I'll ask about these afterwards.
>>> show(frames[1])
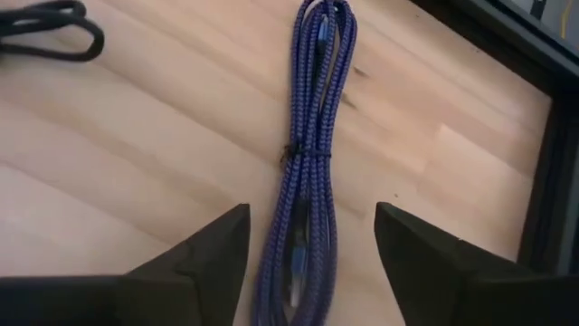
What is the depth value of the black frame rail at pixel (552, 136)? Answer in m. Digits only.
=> 0.186
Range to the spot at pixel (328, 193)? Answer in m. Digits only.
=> 0.141
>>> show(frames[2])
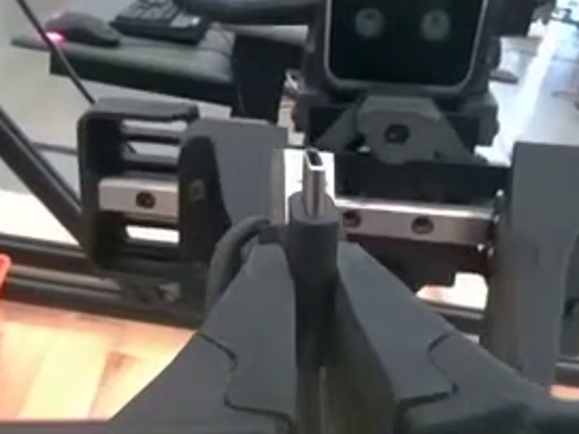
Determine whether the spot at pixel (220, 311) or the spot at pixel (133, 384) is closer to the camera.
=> spot at pixel (220, 311)
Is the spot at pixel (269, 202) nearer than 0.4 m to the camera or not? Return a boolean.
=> true
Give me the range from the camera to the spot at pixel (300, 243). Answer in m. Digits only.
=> 0.097
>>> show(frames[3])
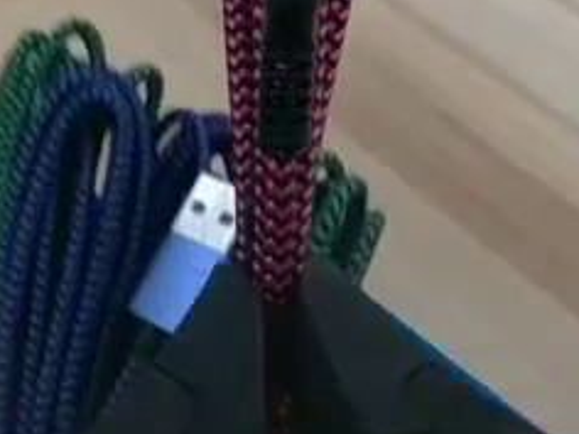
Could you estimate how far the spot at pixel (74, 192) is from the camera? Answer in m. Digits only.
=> 0.140
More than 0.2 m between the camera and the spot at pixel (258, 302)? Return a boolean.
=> false
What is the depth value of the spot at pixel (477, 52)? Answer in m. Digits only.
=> 0.261
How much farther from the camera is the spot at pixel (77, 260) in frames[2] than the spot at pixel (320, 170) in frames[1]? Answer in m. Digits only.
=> 0.470
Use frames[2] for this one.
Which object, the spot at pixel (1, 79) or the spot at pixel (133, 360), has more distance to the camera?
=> spot at pixel (1, 79)
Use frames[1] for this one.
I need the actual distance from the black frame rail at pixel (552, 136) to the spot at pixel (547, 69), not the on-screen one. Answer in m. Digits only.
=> 0.044
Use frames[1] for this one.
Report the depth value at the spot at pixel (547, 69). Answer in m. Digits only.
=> 0.190
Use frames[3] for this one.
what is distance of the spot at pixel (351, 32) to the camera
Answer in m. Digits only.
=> 0.264
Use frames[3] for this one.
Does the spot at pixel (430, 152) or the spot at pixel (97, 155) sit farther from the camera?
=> spot at pixel (430, 152)
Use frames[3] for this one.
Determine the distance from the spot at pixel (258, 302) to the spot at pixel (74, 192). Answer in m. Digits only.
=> 0.061
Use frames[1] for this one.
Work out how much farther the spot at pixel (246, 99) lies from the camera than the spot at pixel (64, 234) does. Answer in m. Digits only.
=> 0.032
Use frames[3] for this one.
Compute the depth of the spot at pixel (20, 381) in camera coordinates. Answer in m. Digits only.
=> 0.134
